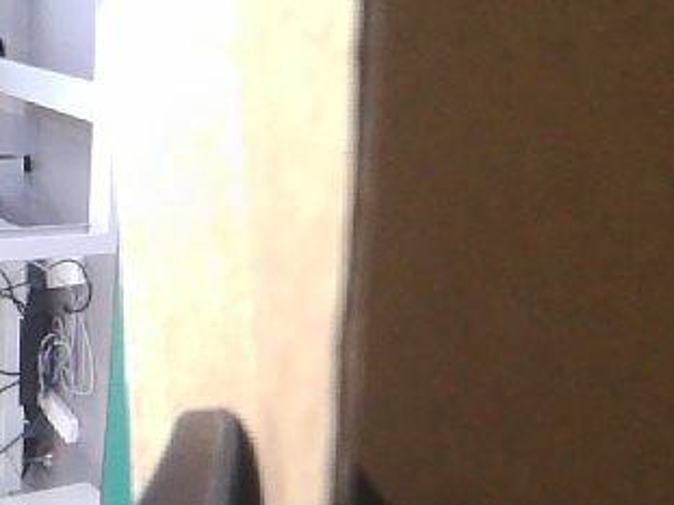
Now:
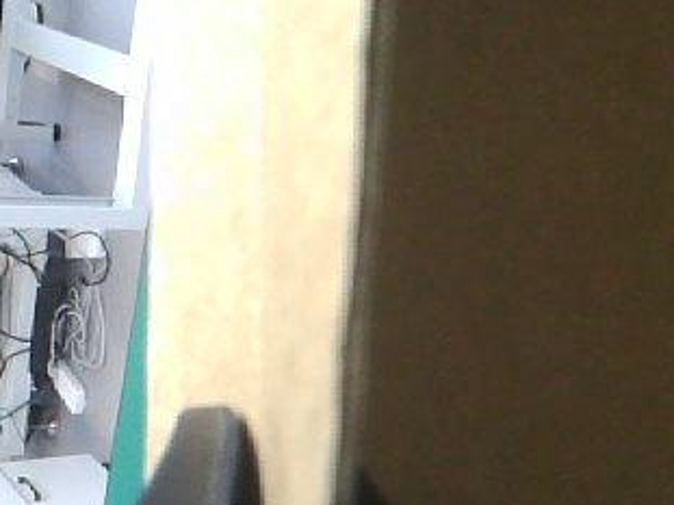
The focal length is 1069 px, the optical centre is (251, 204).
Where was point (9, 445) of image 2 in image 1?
[6, 481]
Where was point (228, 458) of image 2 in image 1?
on the gripper
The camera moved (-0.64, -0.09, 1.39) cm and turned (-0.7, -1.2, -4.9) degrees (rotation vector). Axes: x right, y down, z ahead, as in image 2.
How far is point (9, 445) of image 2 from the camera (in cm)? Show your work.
Same point in image 1: (6, 481)
Lens distortion: small
Without the rotation = (6, 481) rotated by (0.7, 1.2, 4.9) degrees = (8, 445)
Disparity in x = 8 - 9 = -1 px, too small to triangulate
Depth: about 260.3 cm
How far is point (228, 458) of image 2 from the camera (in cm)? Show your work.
Same point in image 1: it moves with the camera, so can't triangulate
Depth: about 10.2 cm
